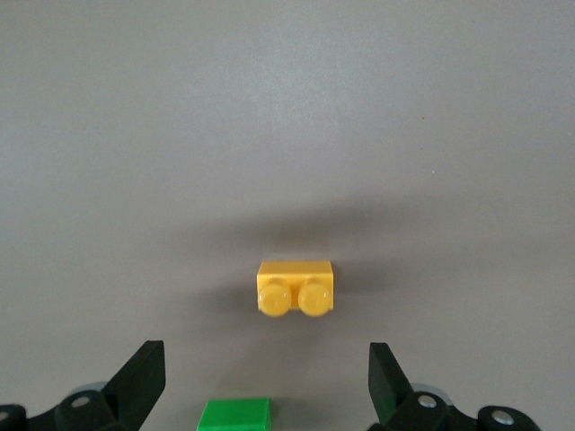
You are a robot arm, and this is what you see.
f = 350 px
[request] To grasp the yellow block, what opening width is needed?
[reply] 2.4 inches
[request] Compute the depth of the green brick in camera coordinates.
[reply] 12.8 inches
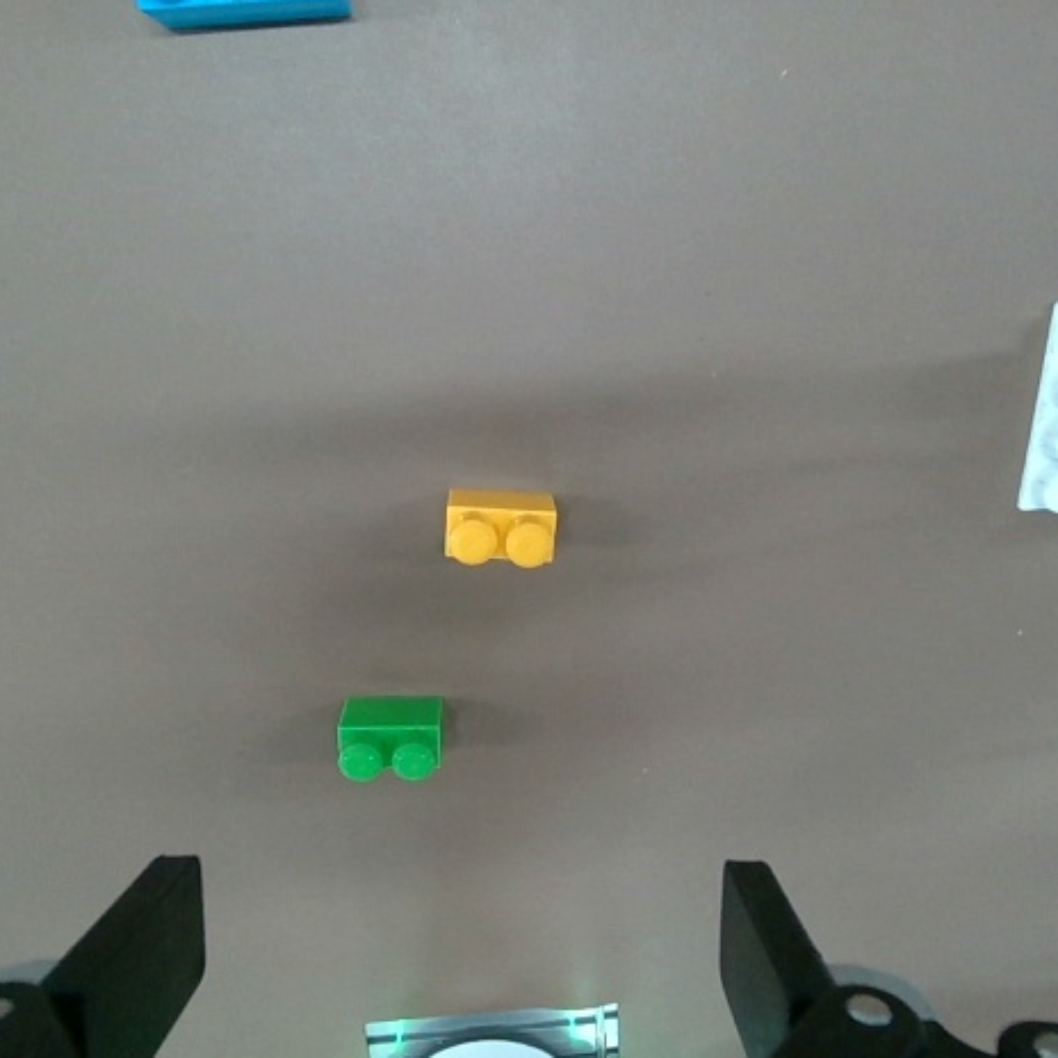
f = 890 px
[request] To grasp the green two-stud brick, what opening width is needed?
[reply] 1.8 inches
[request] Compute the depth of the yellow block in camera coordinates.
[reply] 19.6 inches
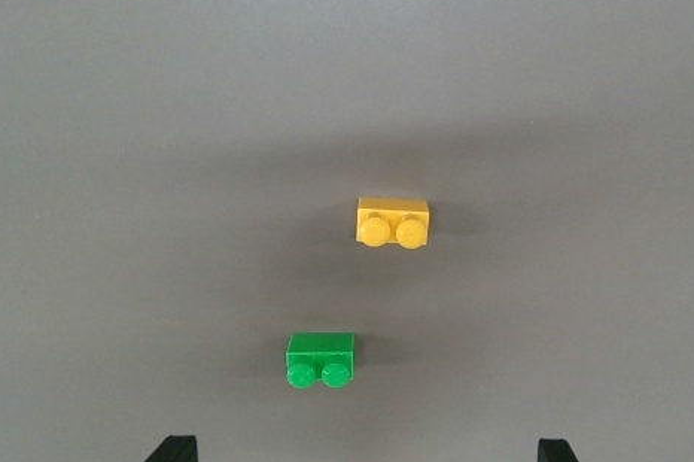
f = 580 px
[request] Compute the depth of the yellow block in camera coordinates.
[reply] 19.4 inches
